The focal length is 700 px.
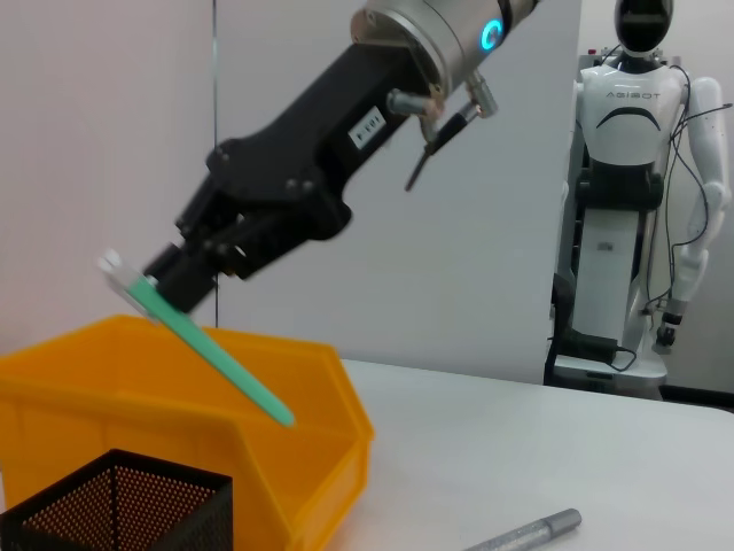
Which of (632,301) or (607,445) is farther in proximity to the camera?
(632,301)

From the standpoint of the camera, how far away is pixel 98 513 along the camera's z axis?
0.35 meters

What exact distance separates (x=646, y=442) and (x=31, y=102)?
0.59 m

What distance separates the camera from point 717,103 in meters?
2.04

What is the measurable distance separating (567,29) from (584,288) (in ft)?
6.06

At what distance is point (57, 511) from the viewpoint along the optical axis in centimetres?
32.3

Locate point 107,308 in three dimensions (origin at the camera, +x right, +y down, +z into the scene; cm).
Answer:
(-23.8, 2.8, 66.6)

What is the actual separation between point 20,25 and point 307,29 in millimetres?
325

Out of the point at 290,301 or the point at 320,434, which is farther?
the point at 290,301

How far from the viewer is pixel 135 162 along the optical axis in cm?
68.5

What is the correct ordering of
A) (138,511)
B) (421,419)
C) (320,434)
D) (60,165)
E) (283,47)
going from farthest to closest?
1. (283,47)
2. (421,419)
3. (60,165)
4. (320,434)
5. (138,511)

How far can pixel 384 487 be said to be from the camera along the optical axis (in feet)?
1.79

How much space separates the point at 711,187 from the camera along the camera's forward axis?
2.08 m

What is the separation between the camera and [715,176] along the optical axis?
2.08 meters

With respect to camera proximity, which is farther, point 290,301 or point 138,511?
point 290,301

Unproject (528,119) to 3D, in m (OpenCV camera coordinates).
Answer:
(0.178, -0.167, 0.741)

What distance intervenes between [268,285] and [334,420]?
379 mm

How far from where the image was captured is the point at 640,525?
19.88 inches

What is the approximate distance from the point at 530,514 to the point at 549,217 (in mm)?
350

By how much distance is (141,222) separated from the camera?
2.309 feet

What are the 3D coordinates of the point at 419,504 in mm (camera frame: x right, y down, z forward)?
(45, 168, 521)

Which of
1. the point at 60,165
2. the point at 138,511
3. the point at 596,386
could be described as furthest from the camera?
the point at 596,386

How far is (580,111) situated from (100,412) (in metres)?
2.07
